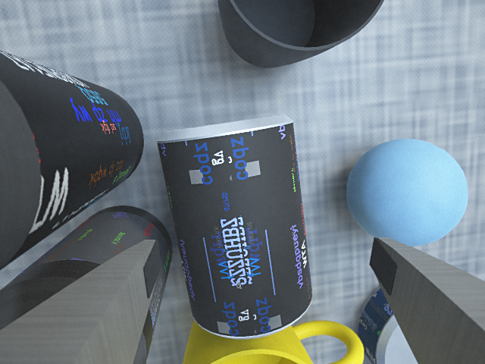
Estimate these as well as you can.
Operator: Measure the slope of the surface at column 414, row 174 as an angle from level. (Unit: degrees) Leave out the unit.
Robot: 37
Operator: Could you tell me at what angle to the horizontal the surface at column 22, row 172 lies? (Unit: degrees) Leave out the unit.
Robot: 90
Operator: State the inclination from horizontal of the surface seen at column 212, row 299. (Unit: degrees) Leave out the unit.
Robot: 36
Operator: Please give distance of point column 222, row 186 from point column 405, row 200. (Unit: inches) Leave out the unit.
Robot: 4
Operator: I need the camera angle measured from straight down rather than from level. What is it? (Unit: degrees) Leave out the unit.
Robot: 13
